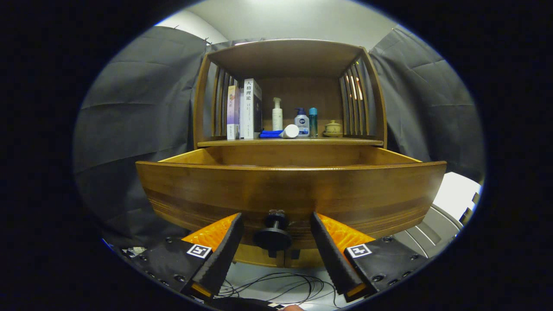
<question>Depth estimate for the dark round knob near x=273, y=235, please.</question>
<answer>11.6 cm</answer>
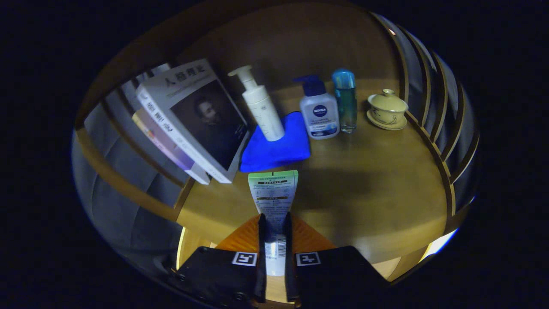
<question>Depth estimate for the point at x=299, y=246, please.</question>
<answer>7.7 cm</answer>
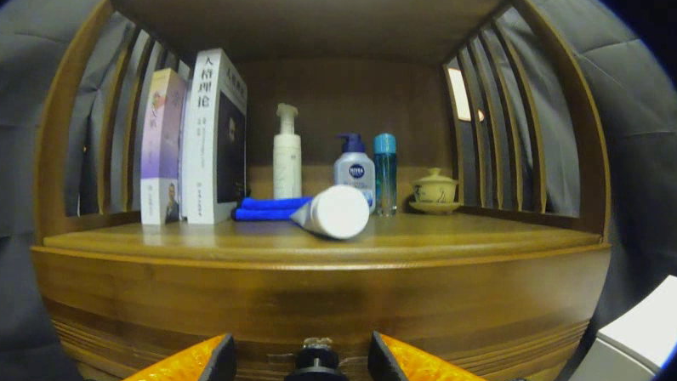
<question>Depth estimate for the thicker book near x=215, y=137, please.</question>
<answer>31.1 cm</answer>
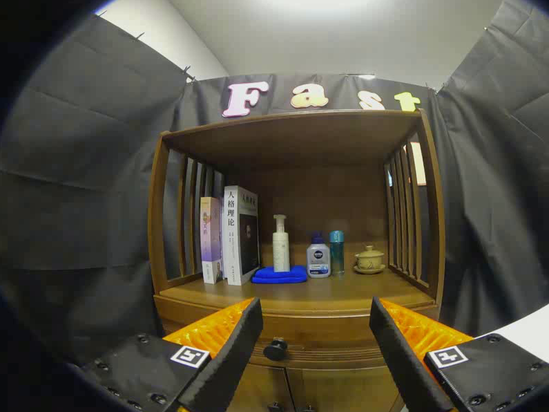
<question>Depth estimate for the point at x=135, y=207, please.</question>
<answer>91.2 cm</answer>
